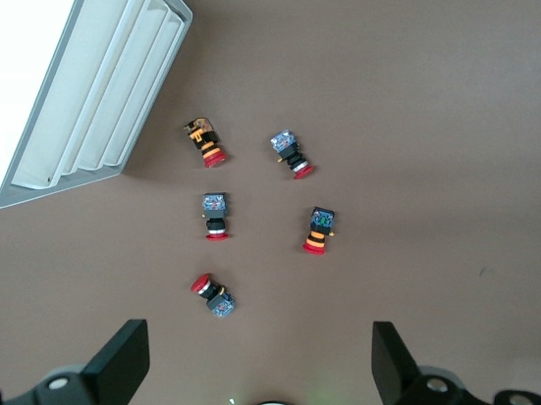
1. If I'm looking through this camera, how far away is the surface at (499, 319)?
From the viewpoint of this photo, the surface at (499, 319) is 67.4 centimetres away.
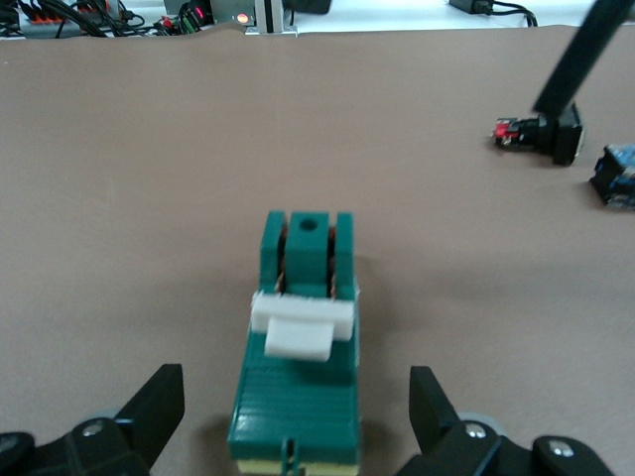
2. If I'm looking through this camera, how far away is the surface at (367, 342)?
From the viewpoint of this photo, the surface at (367, 342) is 18.3 centimetres away.
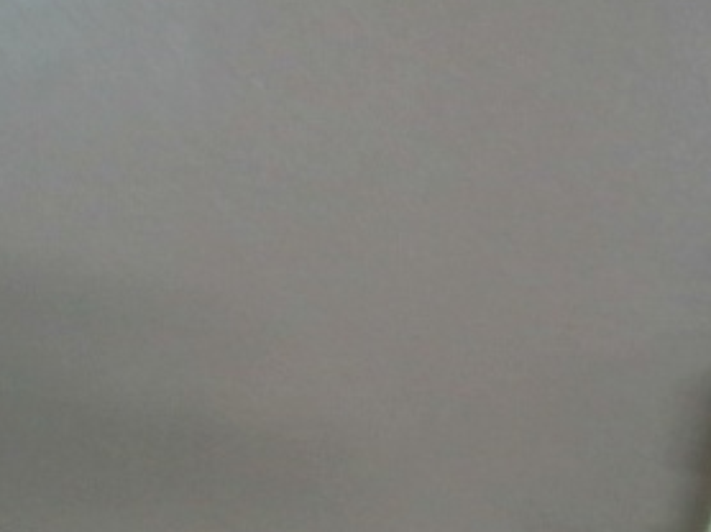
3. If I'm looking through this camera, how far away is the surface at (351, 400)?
From the viewpoint of this photo, the surface at (351, 400) is 39.5 centimetres away.
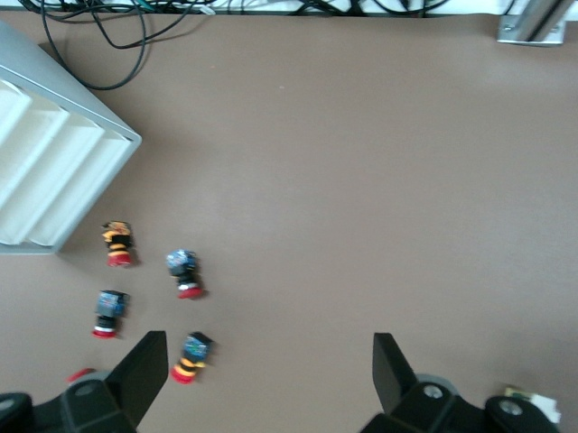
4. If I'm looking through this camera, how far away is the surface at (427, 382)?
From the viewpoint of this photo, the surface at (427, 382) is 11.2 centimetres away.
